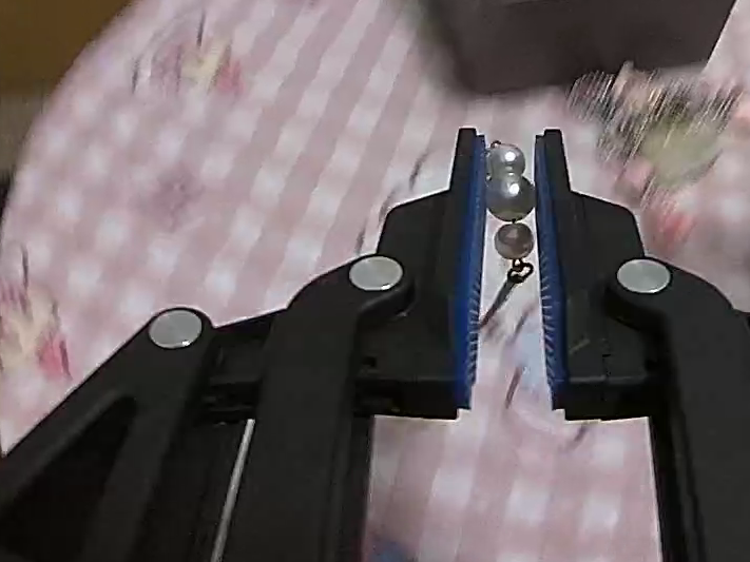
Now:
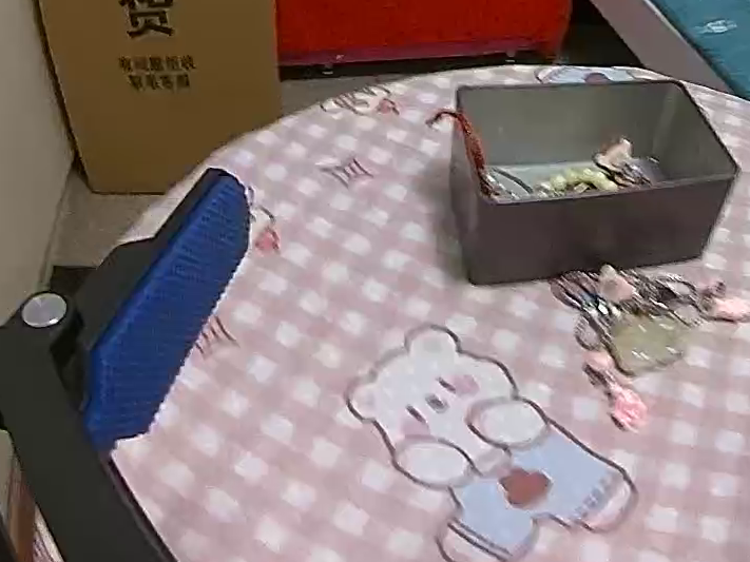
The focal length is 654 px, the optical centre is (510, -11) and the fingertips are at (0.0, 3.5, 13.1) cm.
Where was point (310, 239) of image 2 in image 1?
[278, 69]
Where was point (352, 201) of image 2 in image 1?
[319, 22]
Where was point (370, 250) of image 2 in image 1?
[351, 71]
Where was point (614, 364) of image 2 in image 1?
[652, 171]
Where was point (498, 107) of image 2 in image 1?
out of view
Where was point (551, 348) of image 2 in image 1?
[578, 159]
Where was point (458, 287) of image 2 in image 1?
[461, 98]
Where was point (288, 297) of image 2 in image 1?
[262, 140]
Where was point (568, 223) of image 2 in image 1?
[571, 23]
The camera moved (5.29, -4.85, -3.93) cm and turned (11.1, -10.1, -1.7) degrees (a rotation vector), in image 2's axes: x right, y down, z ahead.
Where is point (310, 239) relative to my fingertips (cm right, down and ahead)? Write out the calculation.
In image 1: (278, 69)
Lens distortion: too large to triangulate
Depth by eye: about 33.2 cm
Right of the camera: about -11.1 cm
Down from the camera: about 14.0 cm
Offset = (right, down, depth) - fingertips = (-11.1, 14.0, 33.2) - (0.0, 3.5, 13.1) = (-11.1, 10.5, 20.1) cm
Is that point where the fingertips would close? no
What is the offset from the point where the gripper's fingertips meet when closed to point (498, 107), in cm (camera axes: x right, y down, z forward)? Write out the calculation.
In image 1: out of view, so can't triangulate
Depth by eye: about 38.0 cm
Right of the camera = (x - centre x) * depth / focal length = (498 - 510) * 38.0 / 654 = -0.7 cm
Down from the camera = (y - centre y) * depth / focal length = (107 - (-11)) * 38.0 / 654 = 6.9 cm
Offset = (right, down, depth) - fingertips = (-0.7, 6.9, 38.0) - (0.0, 3.5, 13.1) = (-0.7, 3.4, 24.9) cm
Is that point where the fingertips would close? no
